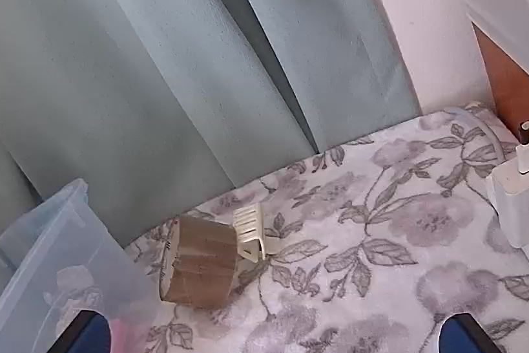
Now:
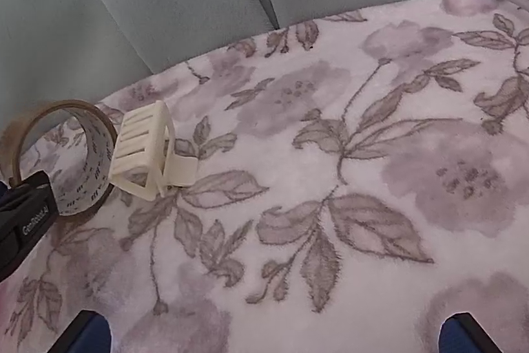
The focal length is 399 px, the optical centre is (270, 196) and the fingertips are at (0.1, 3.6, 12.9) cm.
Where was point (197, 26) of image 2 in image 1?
[267, 154]
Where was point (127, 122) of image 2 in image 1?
[237, 216]
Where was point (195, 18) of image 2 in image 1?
[265, 148]
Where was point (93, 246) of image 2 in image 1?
[214, 296]
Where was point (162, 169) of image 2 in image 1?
[262, 242]
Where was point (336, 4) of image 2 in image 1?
[354, 133]
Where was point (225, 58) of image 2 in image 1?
[286, 175]
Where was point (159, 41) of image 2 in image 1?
[242, 164]
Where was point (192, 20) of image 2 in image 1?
[263, 150]
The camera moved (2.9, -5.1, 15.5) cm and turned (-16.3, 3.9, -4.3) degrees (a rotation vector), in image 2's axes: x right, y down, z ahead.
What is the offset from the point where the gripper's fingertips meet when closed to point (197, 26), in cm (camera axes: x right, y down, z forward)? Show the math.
Match in image 1: (267, 154)
Lens distortion: too large to triangulate
Estimated depth ≈ 27.8 cm
Right of the camera ≈ -5.5 cm
Down from the camera ≈ -12.8 cm
From the fingertips = (right, down, depth) - fingertips = (-5.5, -12.8, 27.8) - (0.1, 3.6, 12.9) = (-5.6, -16.4, 14.9) cm
Between the fingers? no
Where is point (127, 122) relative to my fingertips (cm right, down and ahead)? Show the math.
Match in image 1: (237, 216)
Lens distortion: too large to triangulate
Estimated depth ≈ 22.7 cm
Right of the camera ≈ -8.7 cm
Down from the camera ≈ -4.5 cm
From the fingertips = (right, down, depth) - fingertips = (-8.7, -4.5, 22.7) - (0.1, 3.6, 12.9) = (-8.8, -8.1, 9.8) cm
Between the fingers? no
